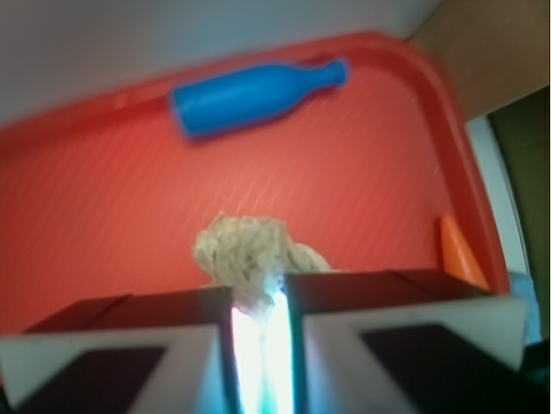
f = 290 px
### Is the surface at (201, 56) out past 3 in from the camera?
yes

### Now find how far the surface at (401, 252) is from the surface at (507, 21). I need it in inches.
5.9 in or so.

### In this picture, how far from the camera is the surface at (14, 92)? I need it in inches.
Estimated at 5.8 in.

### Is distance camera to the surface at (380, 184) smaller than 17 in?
yes

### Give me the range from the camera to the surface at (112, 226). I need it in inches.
7.1 in or so.

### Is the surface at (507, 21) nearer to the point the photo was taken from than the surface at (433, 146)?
yes

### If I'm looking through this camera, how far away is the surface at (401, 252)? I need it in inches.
Roughly 7.6 in from the viewpoint.

